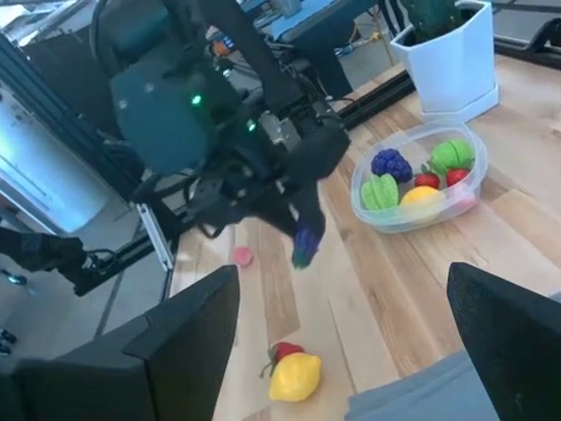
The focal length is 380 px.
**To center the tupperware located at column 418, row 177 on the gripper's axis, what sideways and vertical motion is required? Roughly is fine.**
In the end effector's frame, pointing the fingers straight at the tupperware located at column 418, row 177 calls for a shift of 13 centimetres to the right and 7 centimetres down.

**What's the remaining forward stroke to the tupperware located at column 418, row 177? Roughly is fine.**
About 37 centimetres.

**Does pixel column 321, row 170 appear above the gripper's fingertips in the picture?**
Yes.

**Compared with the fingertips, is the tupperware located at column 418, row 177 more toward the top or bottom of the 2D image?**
The tupperware located at column 418, row 177 is nearer the top of the 2D image than the fingertips.

